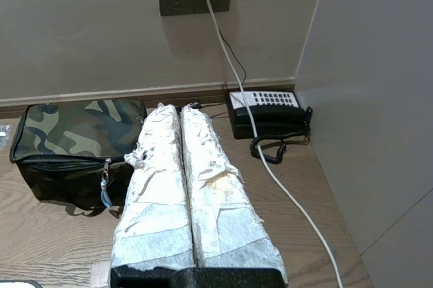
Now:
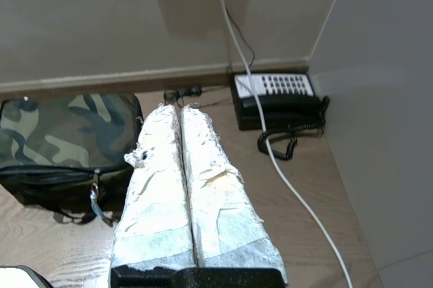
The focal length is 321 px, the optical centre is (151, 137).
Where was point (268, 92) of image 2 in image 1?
[259, 104]
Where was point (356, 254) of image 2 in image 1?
[340, 242]
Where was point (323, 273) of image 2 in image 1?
[311, 259]
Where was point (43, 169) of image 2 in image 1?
[61, 158]
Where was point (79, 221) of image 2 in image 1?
[89, 213]
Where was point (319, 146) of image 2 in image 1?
[306, 152]
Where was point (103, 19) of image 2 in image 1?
[117, 40]
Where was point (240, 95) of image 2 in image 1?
[234, 107]
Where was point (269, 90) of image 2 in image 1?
[260, 103]
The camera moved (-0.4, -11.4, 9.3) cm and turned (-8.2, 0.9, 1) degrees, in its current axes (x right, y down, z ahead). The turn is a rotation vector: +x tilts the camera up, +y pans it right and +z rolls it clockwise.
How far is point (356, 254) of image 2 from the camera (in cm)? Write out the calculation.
Match in image 1: (340, 242)
Lens distortion: small
Corrected for the turn = (340, 242) rotated by (8.2, -0.9, -1) degrees = (328, 189)
Shift in y = 189 − 254 = -65 px
Pixels from centre = 189 − 137 = 52 px
Depth = (focal length × move down − pixels from centre × move ahead) ÷ shift = (321 × (-11.4) − 52 × 9.3) ÷ (-65) = (-3659.4 − 483.6) ÷ (-65) = -4143 ÷ (-65) = 63.7 cm
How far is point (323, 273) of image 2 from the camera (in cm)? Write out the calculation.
Match in image 1: (311, 259)
Lens distortion: small
Corrected for the turn = (311, 259) rotated by (8.2, -0.9, -1) degrees = (300, 206)
Shift in y = 206 − 273 = -67 px
Pixels from centre = 206 − 137 = 69 px
Depth = (focal length × move down − pixels from centre × move ahead) ÷ shift = (321 × (-11.4) − 69 × 9.3) ÷ (-67) = (-3659.4 − 641.7) ÷ (-67) = -4301.1 ÷ (-67) = 64.2 cm
